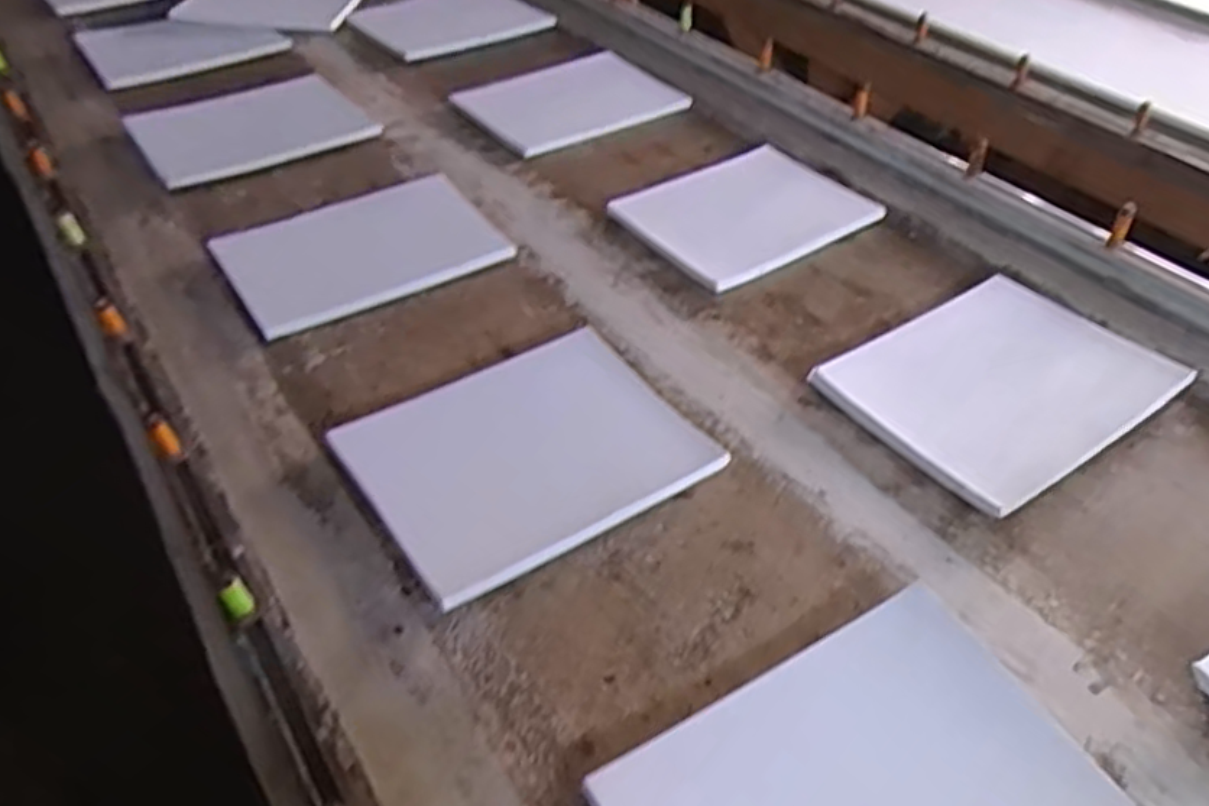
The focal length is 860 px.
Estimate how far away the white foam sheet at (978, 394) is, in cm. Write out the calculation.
Opposite edges: (810, 382), (1195, 375)
Real span ≈ 35.1 cm
Span in pixels = √((1195 − 810)² + (382 − 375)²) = 385 px
Depth = focal length × real span / span in pixels = 860 × 35.1 / 385 = 78.4 cm
